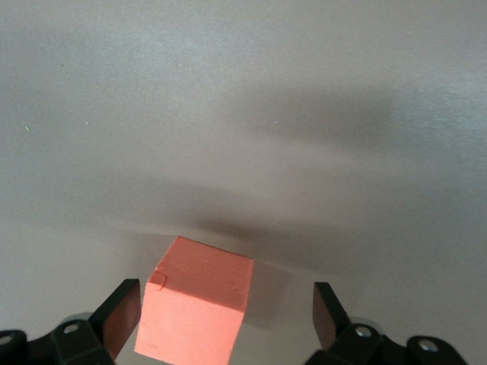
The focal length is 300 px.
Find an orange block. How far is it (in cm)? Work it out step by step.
Pixel: (196, 288)
Edges: (145, 290), (241, 320)
Span in the image = sqrt((241 - 145)**2 + (320 - 290)**2) = 101 px
Physical span ~ 6.1 cm
Depth = focal length * physical span / span in the image = 300 * 6.1 / 101 = 18.1 cm
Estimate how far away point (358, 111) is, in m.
0.187
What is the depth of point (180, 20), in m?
0.183
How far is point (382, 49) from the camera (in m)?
0.175
